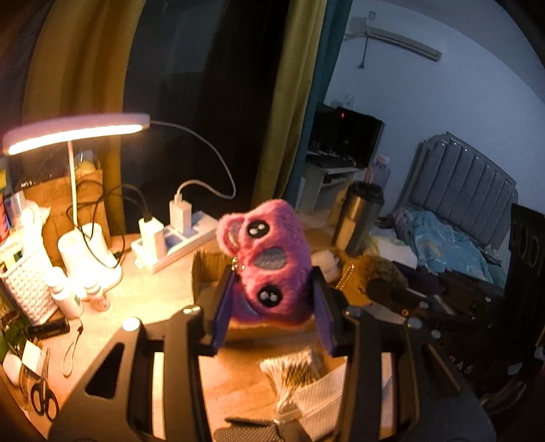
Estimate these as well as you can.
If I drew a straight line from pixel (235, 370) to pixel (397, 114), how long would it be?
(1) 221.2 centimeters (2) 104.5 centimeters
1
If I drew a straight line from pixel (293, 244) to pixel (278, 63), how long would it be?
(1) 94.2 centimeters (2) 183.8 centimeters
1
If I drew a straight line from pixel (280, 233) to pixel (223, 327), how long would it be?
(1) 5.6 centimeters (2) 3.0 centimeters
1
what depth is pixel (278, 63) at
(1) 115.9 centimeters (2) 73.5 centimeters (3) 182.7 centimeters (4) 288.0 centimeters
2
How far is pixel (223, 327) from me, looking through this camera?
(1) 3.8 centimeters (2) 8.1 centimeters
2
